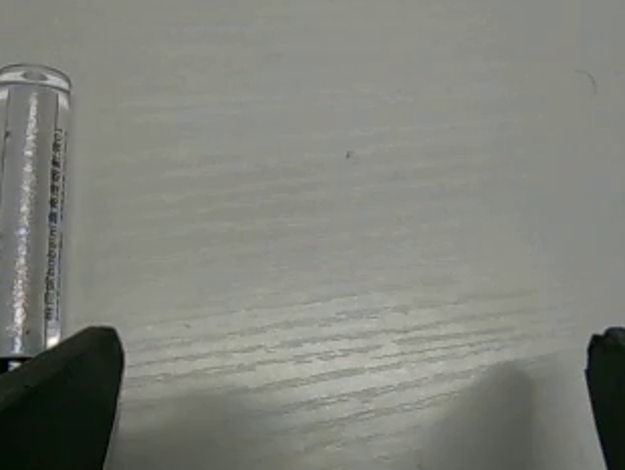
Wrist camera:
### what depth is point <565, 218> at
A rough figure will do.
Approx. 18 cm

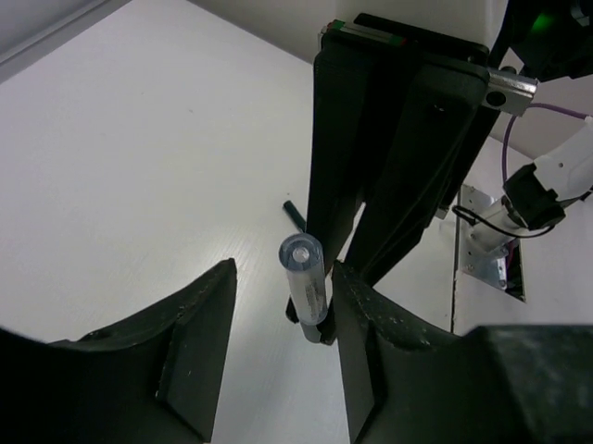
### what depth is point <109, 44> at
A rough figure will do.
Approx. 58 cm

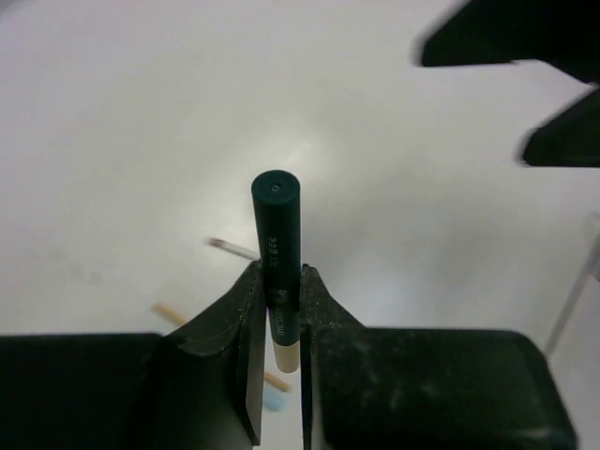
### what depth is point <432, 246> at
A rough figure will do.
Approx. 44 cm

